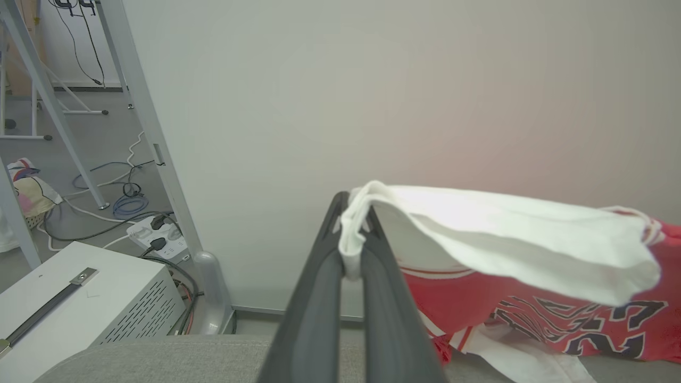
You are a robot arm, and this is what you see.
Please determine how far apart the white vented box at pixel [107, 288] and the surface at [312, 182] are. Use inches. Just the number. -> 18.7
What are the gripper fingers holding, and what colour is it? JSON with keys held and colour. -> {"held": "cloth", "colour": "white"}
Which is closer to the camera if you compare the power strip at pixel [154, 234] and the white vented box at pixel [107, 288]? -> white vented box
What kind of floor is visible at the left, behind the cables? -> Plain grey indoor floor
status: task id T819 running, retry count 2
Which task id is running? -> T819
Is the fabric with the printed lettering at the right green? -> No, it's red.
